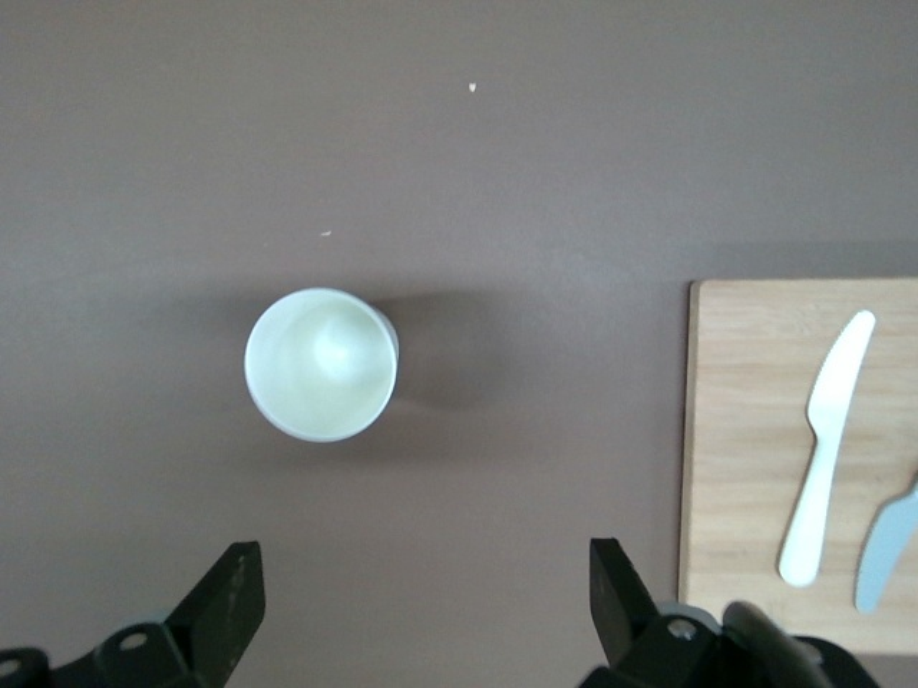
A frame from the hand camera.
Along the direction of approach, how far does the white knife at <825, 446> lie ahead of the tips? 6.6 in
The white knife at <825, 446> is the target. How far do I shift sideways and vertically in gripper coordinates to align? right: 9.2 in / down: 0.8 in
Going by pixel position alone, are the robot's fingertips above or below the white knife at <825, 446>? below
